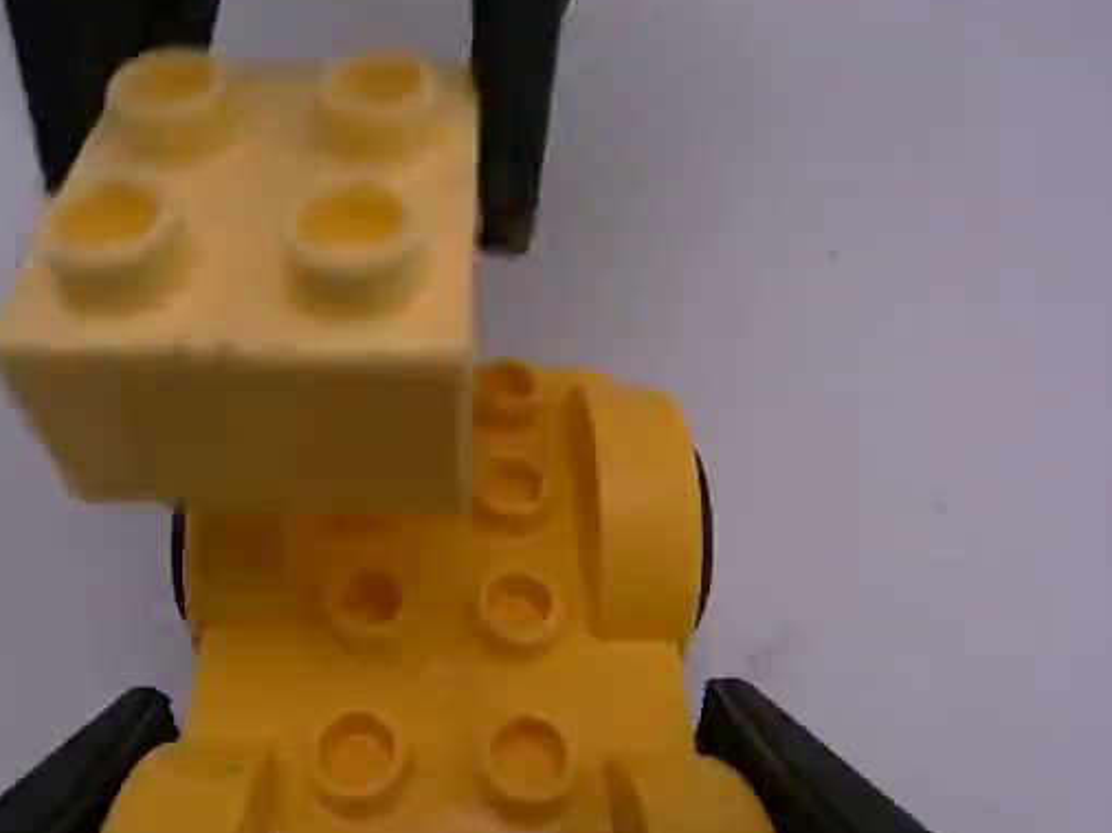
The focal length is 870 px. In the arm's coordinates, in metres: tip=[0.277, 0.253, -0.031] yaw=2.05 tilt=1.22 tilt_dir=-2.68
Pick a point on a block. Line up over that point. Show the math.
Block: at (229, 330)
Where the gripper would land: (446, 735)
Error right in the picture ≈ -0.018 m
Error up in the picture ≈ 0.003 m
Picture right, in the arm's axes = (cos(yaw), sin(yaw)) = (cos(2.05), sin(2.05)) = (-0.461, 0.887)
Picture up, in the arm's axes = (-sin(yaw), cos(yaw)) = (-0.887, -0.461)
Move = error right × picture right + error up × picture up = -0.018 × (-0.461, 0.887) + 0.003 × (-0.887, -0.461) = (0.006, -0.017) m
Target = tip + move = (0.277, 0.253) + (0.006, -0.017) = (0.283, 0.236) m
Length of the move = √(0.006² + (-0.017)²) = 0.018 m
Lined up before the move (within 0.02 m)? 0.018 < 0.02, so yes
